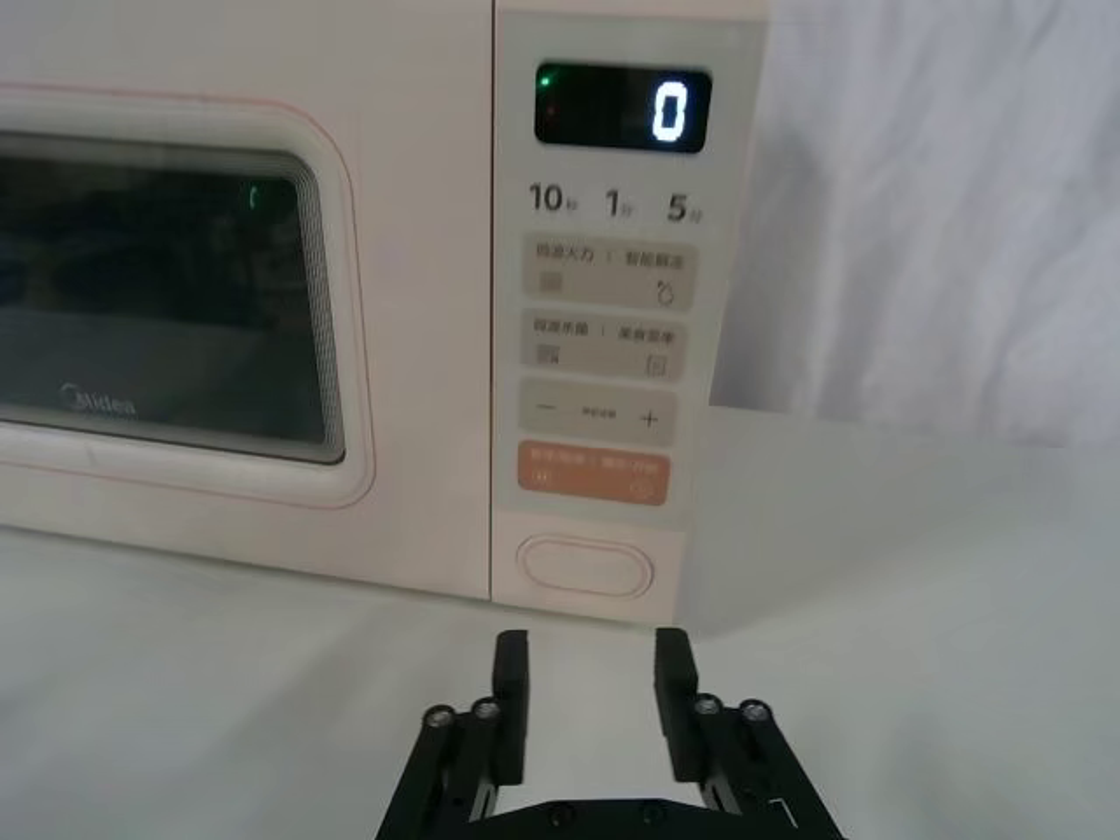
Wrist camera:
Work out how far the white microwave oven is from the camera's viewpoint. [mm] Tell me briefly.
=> The white microwave oven has a depth from the camera of 246 millimetres.
